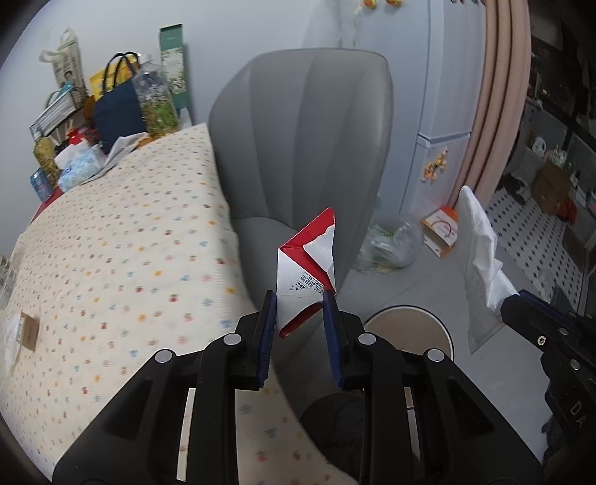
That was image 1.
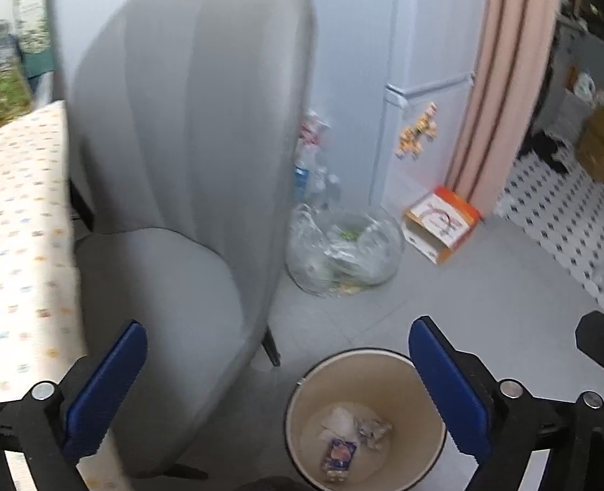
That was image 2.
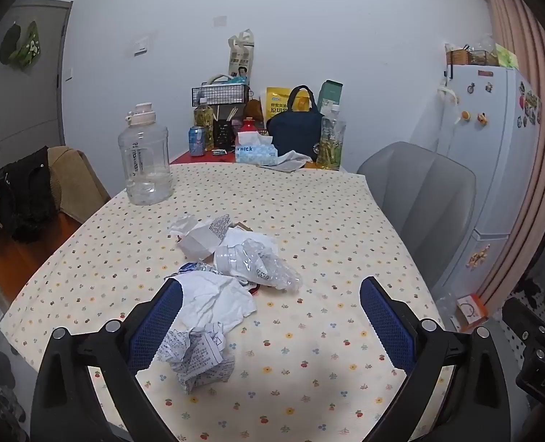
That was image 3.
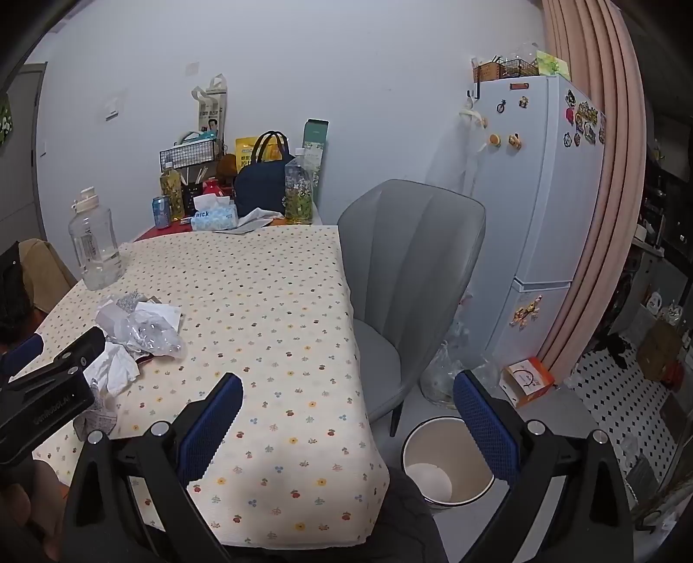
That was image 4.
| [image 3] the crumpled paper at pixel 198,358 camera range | 0.148 m |
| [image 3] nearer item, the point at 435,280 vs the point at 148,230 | the point at 148,230 |
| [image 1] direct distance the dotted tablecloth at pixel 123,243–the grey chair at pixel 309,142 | 0.403 m |
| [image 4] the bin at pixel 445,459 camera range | 0.644 m |
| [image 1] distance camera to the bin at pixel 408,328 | 0.511 m |
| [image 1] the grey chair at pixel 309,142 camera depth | 0.466 m |
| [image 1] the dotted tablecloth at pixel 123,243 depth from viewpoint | 0.220 m |
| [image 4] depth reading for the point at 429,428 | 0.591 m |
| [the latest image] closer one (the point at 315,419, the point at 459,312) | the point at 315,419 |
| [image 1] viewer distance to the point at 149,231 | 0.230 m |
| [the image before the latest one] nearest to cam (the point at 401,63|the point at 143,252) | the point at 143,252 |
